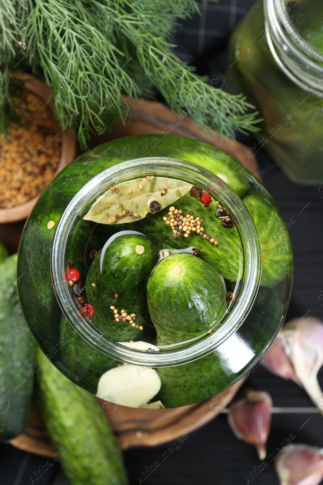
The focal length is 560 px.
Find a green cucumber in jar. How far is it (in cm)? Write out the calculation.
Location: (211, 229)
Endpoints: (147, 214), (241, 256)
Size in the image = √((241 − 147)² + (256 − 214)²) = 103 px
True size ≈ 3.9 cm
Distance from the camera = focal length × true size ÷ size in the image = 560 × 3.9 ÷ 103 = 21.2 cm
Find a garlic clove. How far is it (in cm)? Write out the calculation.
Location: (252, 419)
Endpoints: (250, 391), (260, 459)
Size in the image = √((260 − 250)² + (459 − 391)²) = 69 px
True size ≈ 3.9 cm
Distance from the camera = focal length × true size ÷ size in the image = 560 × 3.9 ÷ 69 = 31.7 cm
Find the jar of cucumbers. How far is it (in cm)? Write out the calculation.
Location: (155, 270)
Endpoints: (25, 317), (284, 226)
Size in the image = √((284 − 25)² + (317 − 226)²) = 275 px
True size ≈ 10.4 cm
Distance from the camera = focal length × true size ÷ size in the image = 560 × 10.4 ÷ 275 = 21.2 cm
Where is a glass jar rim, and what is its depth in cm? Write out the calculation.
Location: (167, 171)
Endpoints: (91, 179), (222, 342)
Size in the image = √((222 − 91)² + (342 − 179)²) = 209 px
True size ≈ 7.8 cm
Distance from the camera = focal length × true size ÷ size in the image = 560 × 7.8 ÷ 209 = 20.9 cm
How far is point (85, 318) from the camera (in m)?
0.21
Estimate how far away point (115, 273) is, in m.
0.20
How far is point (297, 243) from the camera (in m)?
0.34
